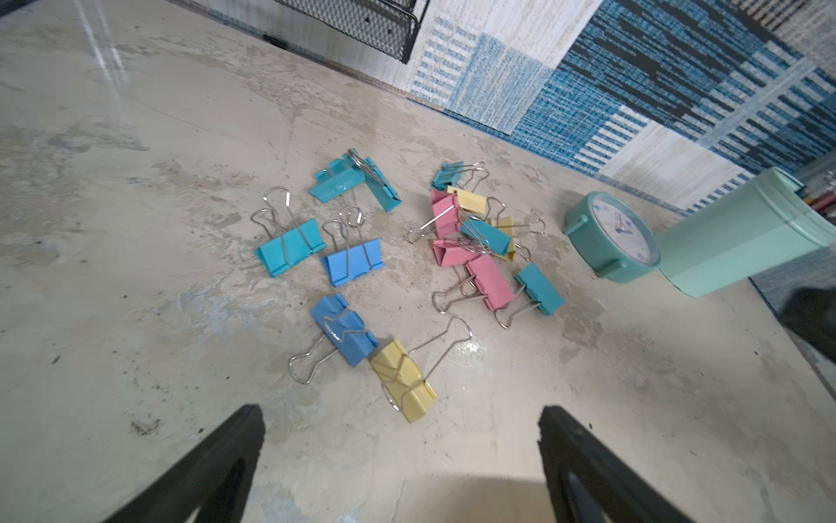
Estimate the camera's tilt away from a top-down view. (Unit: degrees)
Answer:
40
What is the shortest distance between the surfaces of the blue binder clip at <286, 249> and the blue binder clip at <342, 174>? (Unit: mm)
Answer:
26
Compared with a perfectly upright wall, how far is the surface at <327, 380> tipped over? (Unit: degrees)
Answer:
90
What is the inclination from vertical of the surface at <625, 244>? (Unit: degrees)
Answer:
85
